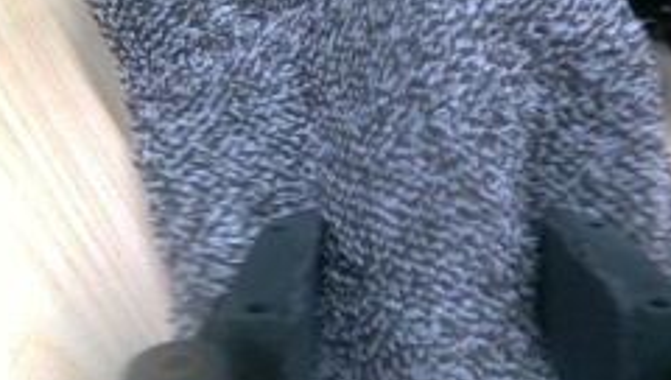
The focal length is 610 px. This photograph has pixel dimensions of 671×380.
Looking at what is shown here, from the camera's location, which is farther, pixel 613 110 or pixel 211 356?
pixel 613 110

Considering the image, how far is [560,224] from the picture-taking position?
0.089 m

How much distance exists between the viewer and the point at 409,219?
96 mm

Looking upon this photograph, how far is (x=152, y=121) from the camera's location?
11.6 cm

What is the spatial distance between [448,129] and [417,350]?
36 millimetres

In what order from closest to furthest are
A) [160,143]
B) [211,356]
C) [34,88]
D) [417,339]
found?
[211,356] < [417,339] < [160,143] < [34,88]

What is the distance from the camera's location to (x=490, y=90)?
0.344 feet

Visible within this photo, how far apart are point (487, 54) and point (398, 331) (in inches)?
2.09

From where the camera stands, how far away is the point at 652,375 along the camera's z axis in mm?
66

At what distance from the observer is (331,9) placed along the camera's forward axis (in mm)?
123

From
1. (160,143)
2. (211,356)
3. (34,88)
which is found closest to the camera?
(211,356)

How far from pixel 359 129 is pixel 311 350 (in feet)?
0.133

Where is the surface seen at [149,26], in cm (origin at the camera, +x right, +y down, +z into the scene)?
(-3.7, -3.3, 12.8)

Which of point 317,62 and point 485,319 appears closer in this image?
point 485,319

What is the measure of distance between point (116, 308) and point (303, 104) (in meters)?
0.053

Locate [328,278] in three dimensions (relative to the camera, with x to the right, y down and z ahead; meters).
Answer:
(-0.001, 0.014, 0.096)

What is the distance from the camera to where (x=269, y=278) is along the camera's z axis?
0.080 m

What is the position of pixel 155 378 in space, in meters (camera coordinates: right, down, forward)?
(-0.019, 0.020, 0.064)

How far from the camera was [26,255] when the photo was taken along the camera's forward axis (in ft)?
0.413

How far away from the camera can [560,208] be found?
0.096m

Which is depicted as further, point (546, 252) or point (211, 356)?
point (546, 252)

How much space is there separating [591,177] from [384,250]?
3.7cm

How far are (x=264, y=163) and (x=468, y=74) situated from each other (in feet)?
0.128
